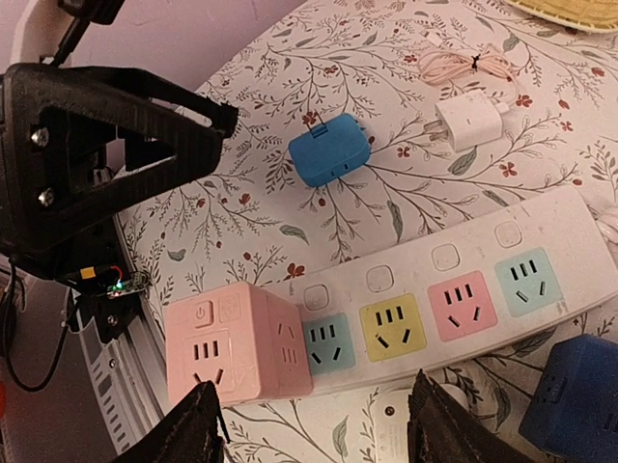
gripper translation to the blue cube socket at x=333, y=149 (m):
0.02 right, 0.03 up, 0.21 forward
the pink plug block at x=235, y=335 lateral side vs the fingertips:
left
forward gripper travel left to the pink plug block at x=235, y=335 (m):
0.05
